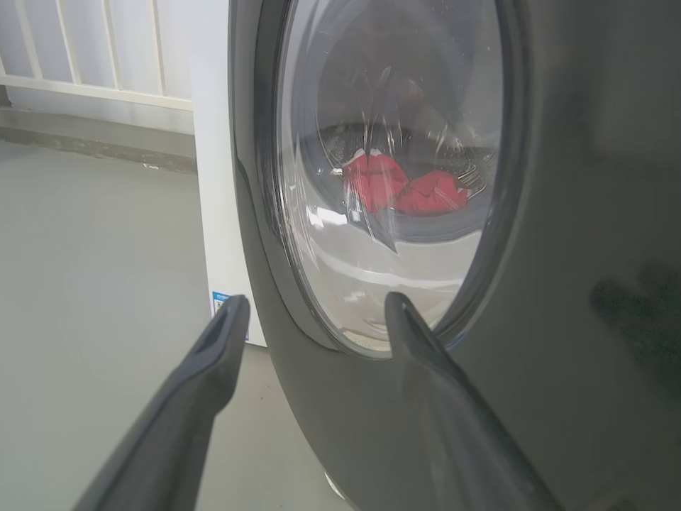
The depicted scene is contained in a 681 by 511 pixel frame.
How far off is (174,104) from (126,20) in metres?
0.302

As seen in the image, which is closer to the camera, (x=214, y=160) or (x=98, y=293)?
(x=214, y=160)

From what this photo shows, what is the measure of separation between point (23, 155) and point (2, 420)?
1341 millimetres

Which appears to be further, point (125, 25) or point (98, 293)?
point (125, 25)

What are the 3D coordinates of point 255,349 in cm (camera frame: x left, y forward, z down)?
(16.8, 67.0, 18.8)

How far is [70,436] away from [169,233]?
62.2 cm

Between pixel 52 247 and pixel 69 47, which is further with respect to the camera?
pixel 69 47

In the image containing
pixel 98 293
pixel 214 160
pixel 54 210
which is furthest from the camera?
pixel 54 210

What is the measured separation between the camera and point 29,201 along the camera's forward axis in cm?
104.7

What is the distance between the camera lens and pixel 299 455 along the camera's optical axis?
52.8 cm

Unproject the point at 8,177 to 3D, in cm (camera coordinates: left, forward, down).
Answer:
(120.6, 117.3, -29.0)

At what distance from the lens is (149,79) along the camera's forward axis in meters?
1.293

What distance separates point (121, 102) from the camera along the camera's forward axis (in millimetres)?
1413

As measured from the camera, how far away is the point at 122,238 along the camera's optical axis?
947mm

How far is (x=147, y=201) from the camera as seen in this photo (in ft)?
3.760

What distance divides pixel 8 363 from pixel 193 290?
0.367 metres

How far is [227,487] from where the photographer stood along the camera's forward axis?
1.551 ft

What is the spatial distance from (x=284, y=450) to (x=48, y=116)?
1.803 meters

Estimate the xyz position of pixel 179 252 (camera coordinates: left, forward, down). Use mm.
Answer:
(439, 928, -6)

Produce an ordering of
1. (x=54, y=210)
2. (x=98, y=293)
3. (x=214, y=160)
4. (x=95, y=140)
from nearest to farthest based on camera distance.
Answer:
(x=214, y=160) < (x=98, y=293) < (x=54, y=210) < (x=95, y=140)

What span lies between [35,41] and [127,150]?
559 mm

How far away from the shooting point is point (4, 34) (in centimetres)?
126.1

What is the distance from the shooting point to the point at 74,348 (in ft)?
2.044
